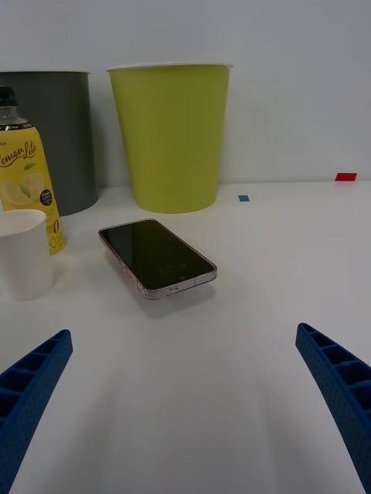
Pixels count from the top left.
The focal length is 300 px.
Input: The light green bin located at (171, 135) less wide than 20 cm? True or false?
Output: True.
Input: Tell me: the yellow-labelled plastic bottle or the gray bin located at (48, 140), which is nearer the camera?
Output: The yellow-labelled plastic bottle.
